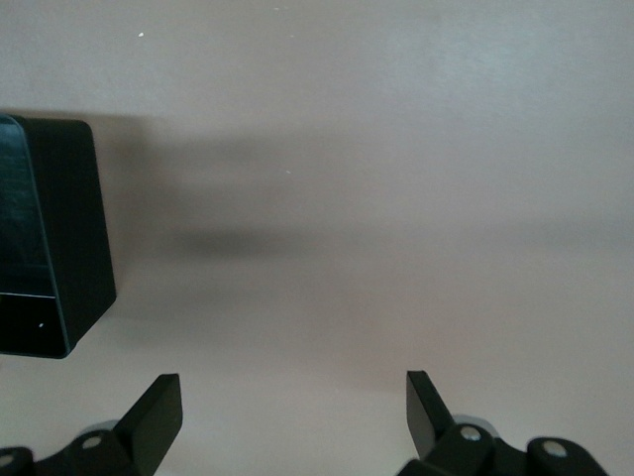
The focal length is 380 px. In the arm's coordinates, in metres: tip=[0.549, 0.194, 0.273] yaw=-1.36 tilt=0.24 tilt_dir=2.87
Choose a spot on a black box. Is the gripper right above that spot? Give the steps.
Black box: at (55, 267)
Going straight down, the gripper lands at: (334, 214)
Offset right in the picture ≈ -0.249 m
Offset up in the picture ≈ -0.025 m
Picture right, in the arm's axes = (cos(yaw), sin(yaw)) = (cos(-1.36), sin(-1.36)) = (0.209, -0.978)
Picture up, in the arm's axes = (-sin(yaw), cos(yaw)) = (0.978, 0.209)
Move = offset right * picture right + offset up * picture up = -0.249 * (0.209, -0.978) + (-0.025) * (0.978, 0.209) = (-0.076, 0.238) m
New position = tip + move = (0.549, 0.194) + (-0.076, 0.238) = (0.473, 0.432) m
Length of the move = sqrt((-0.076)^2 + 0.238^2) = 0.250 m
Lined up (within 0.02 m)? 0.250 >= 0.02, so no
